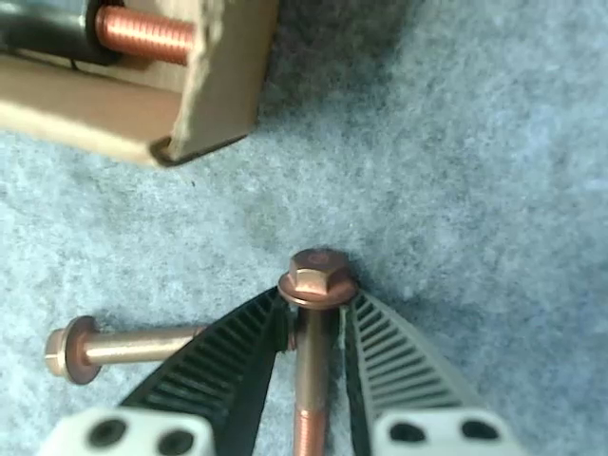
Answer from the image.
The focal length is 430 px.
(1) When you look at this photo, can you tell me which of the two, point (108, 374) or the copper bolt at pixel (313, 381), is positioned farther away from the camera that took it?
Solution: Point (108, 374)
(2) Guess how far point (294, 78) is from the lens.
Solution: 106 millimeters
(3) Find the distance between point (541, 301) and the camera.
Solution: 112 millimeters
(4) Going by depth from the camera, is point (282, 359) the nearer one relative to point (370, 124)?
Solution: Nope
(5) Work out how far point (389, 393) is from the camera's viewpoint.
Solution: 84 millimeters
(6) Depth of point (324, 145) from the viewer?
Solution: 110 millimeters
